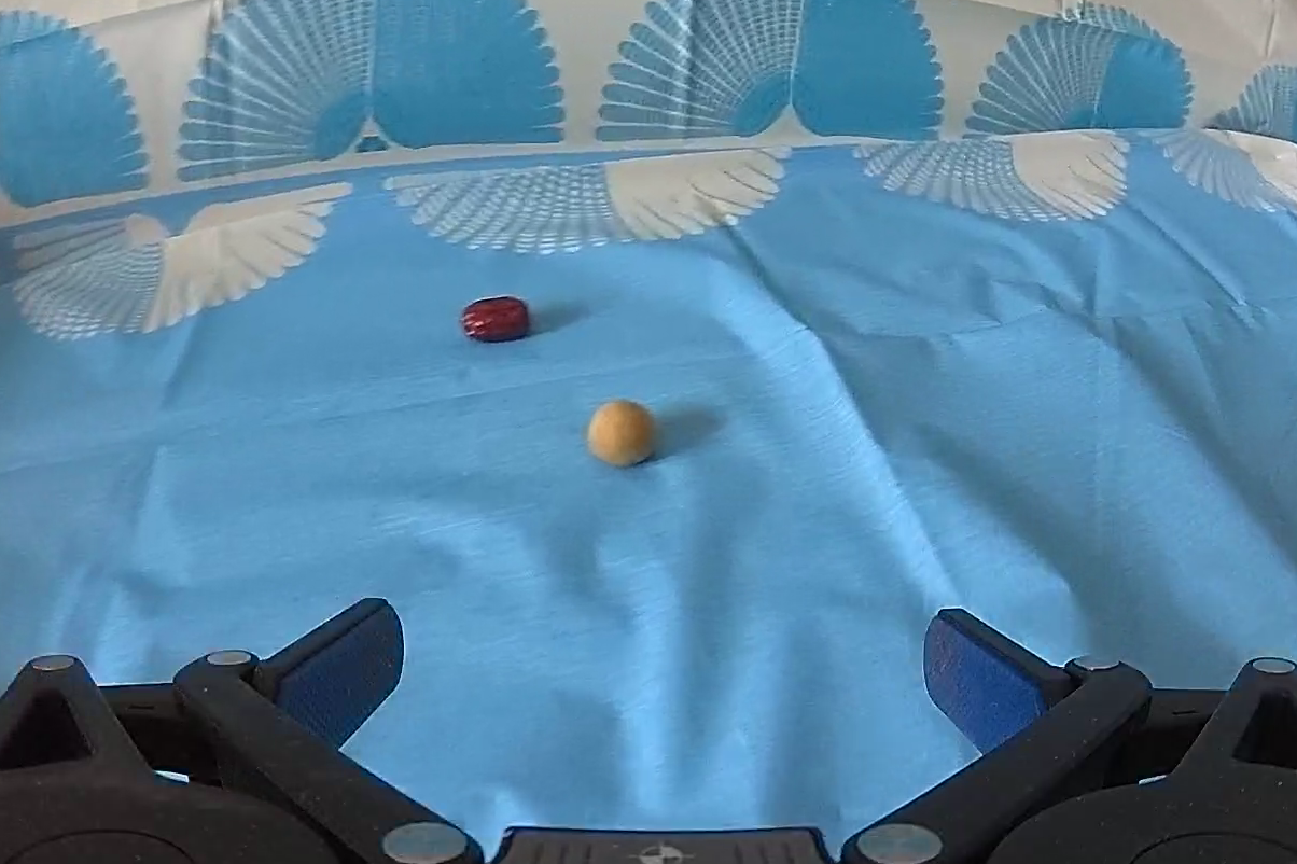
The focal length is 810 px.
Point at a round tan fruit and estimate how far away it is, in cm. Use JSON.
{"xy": [624, 433], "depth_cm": 31.0}
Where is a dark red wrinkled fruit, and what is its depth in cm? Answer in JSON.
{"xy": [494, 320], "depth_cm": 37.1}
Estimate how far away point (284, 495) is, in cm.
30.1
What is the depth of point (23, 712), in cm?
6.7
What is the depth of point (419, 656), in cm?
24.4
